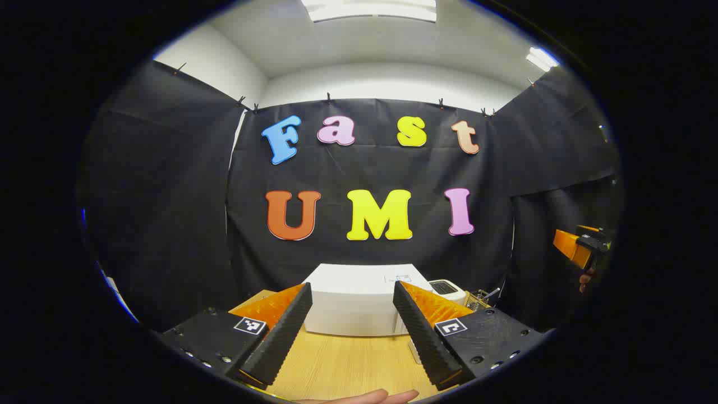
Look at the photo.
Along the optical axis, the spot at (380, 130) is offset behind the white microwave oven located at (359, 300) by 55 cm.
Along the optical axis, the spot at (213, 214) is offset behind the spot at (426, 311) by 63 cm.
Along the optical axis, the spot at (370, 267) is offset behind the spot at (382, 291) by 25 cm.
